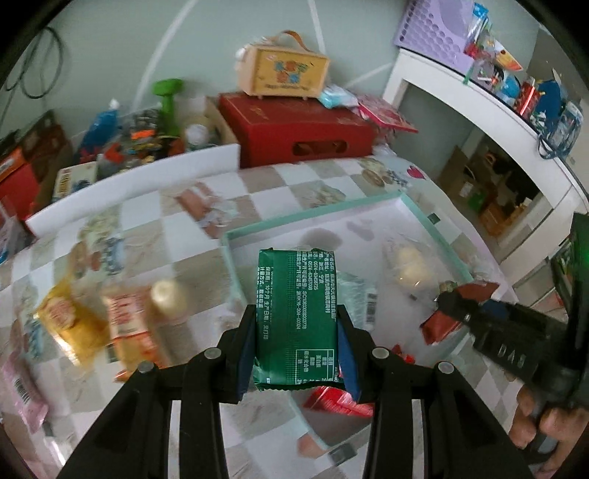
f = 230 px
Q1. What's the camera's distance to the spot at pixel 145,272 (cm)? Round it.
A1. It's 21 centimeters away.

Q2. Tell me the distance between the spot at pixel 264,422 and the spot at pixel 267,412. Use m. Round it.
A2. About 0.01 meters apart.

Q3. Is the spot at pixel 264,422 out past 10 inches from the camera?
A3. No.

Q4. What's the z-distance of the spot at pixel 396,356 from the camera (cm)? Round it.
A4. It's 7 centimeters away.

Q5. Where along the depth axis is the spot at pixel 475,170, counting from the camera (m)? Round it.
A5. Roughly 1.25 meters.

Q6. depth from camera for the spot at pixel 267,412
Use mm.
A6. Somewhere near 164 millimeters.

